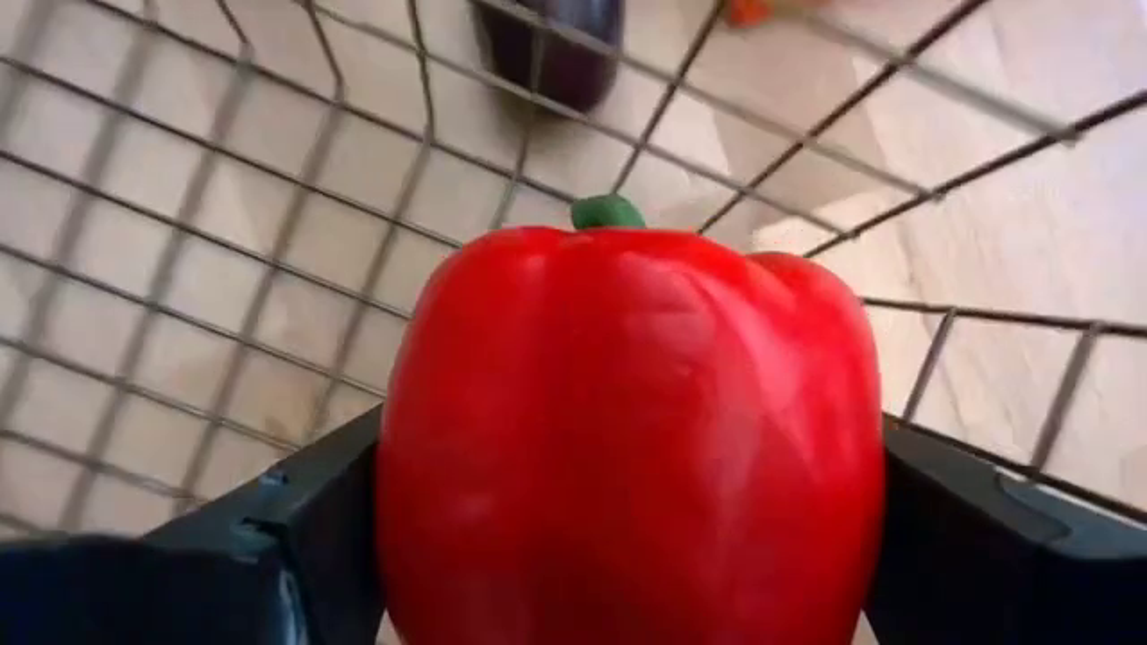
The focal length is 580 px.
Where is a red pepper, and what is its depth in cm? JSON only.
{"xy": [631, 455], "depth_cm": 6.3}
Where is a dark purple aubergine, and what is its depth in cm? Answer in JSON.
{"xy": [579, 72], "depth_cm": 14.6}
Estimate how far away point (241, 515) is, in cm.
6.2
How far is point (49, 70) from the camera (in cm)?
17.3
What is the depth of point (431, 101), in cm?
16.3
